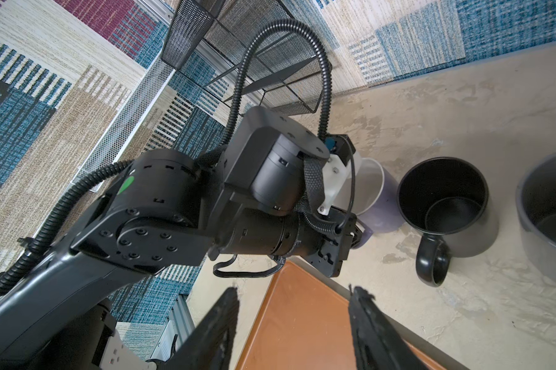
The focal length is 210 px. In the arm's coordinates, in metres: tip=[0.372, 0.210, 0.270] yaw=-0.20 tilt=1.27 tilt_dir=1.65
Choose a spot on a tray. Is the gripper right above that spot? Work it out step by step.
Tray: at (306, 320)
Spot straight below the gripper: (438, 340)
Offset right in the picture ~ -0.192 m
Offset up in the picture ~ 0.039 m
Picture right, in the arm's axes = (cos(yaw), sin(yaw)) = (cos(-0.20), sin(-0.20)) = (0.980, -0.199)
Picture up, in the arm's axes = (-sin(yaw), cos(yaw)) = (0.199, 0.980)
Move = offset right * picture right + offset up * picture up = -0.192 * (0.980, -0.199) + 0.039 * (0.199, 0.980) = (-0.180, 0.076) m
Target = tip + move = (0.372, 0.210) + (-0.180, 0.076) = (0.192, 0.286) m
Length of the move = sqrt((-0.180)**2 + 0.076**2) = 0.195 m
Lined up (within 0.02 m)? 0.195 >= 0.02, so no
